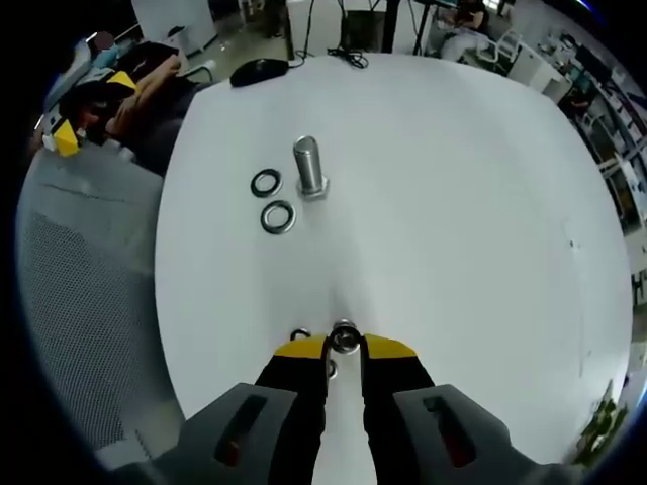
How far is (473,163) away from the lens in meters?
0.228

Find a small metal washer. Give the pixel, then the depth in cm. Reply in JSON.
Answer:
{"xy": [346, 335], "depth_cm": 11.8}

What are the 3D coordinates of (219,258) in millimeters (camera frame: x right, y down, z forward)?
(-119, 17, 191)

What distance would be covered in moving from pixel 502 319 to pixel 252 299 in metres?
0.256

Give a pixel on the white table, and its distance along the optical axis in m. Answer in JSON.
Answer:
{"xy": [455, 222], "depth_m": 0.201}

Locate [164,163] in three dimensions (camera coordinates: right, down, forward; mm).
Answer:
(-653, -293, 562)

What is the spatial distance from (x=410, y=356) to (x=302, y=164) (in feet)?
0.493

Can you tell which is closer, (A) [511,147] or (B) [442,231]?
(B) [442,231]

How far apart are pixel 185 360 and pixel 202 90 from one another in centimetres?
48.8

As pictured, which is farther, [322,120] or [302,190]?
[322,120]

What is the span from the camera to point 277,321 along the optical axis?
173mm

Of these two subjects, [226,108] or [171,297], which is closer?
[171,297]

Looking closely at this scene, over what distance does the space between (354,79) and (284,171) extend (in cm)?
22.1

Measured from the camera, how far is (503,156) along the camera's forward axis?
0.776ft

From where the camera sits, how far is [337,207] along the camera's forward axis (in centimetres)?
20.6

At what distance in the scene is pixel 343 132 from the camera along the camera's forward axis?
9.36 inches

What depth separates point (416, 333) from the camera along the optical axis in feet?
0.555

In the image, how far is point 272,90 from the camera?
0.905ft

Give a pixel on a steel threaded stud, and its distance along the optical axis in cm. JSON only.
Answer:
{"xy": [309, 169], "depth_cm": 16.8}

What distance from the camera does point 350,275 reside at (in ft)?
0.609

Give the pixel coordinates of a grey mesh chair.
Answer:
(81, 303)
